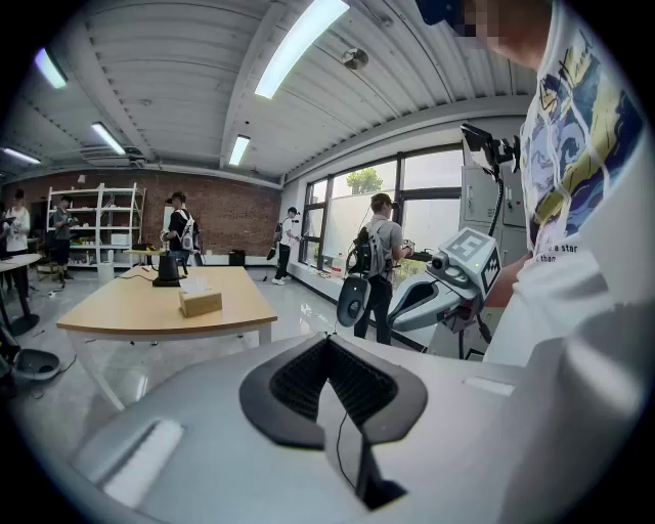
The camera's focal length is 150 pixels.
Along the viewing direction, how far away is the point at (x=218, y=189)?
The point at (x=218, y=189) has a depth from the camera of 11.1 feet.

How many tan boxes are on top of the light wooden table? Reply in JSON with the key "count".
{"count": 1}

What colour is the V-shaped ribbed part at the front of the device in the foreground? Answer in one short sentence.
The V-shaped ribbed part is black.

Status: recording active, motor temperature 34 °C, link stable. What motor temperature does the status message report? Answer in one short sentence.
The motor temperature is 34 °C.

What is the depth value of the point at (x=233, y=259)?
From where the picture was taken, the point at (x=233, y=259) is about 12.2 feet away.

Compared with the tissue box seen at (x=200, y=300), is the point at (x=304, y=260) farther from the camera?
yes

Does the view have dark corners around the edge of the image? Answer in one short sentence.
Yes, the corners are black around a rounded wide-angle view.

